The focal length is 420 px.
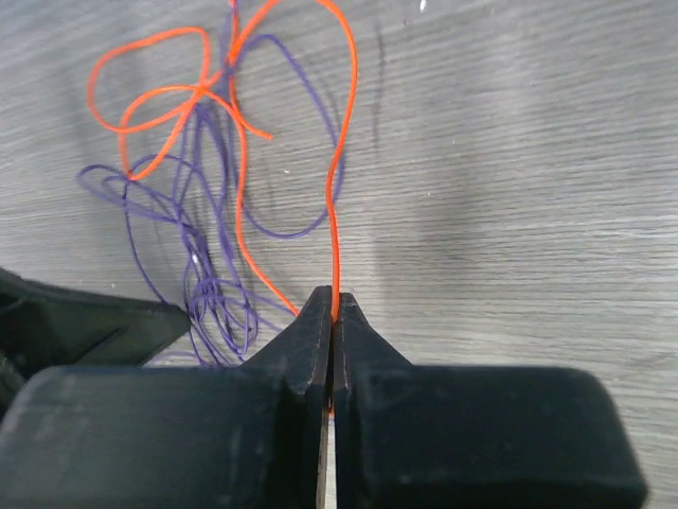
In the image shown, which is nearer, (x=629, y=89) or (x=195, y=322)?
(x=629, y=89)

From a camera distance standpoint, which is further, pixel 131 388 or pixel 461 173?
pixel 461 173

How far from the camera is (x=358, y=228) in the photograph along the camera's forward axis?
19.3 cm

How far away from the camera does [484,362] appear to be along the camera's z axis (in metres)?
0.18

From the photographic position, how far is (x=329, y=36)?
0.18 meters

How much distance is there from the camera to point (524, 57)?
150 millimetres

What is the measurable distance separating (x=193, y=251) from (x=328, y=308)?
14.2cm

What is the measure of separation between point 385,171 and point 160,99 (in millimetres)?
134

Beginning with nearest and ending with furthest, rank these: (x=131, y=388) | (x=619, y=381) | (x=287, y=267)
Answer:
(x=131, y=388)
(x=619, y=381)
(x=287, y=267)

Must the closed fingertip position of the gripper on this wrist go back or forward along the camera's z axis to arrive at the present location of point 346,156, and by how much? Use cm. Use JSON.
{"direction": "forward", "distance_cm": 3.8}

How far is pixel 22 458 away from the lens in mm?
30

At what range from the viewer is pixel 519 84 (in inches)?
5.99

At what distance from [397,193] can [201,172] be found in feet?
0.36

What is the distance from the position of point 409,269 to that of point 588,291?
71 millimetres

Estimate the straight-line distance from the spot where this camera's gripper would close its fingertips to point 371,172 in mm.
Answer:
66

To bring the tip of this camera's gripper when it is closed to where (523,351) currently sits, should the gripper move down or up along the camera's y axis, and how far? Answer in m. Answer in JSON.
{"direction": "down", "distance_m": 0.023}

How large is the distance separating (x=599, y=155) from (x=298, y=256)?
0.444ft

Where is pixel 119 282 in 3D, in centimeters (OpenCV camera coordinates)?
(-14.8, 1.9, 27.5)

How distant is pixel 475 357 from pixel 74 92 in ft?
0.90

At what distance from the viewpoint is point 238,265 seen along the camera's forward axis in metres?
0.23

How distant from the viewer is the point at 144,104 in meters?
0.23

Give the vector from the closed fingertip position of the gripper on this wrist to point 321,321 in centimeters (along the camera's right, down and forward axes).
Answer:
(-0.2, 0.0, -3.9)

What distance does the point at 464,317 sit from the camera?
181 millimetres

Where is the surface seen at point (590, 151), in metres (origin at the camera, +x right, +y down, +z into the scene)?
(0.090, -0.037, 0.148)

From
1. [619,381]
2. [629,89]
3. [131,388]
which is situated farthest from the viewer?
[619,381]

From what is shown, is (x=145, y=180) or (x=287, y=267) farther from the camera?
(x=145, y=180)

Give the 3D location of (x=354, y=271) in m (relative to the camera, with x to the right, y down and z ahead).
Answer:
(0.007, 0.009, 0.199)
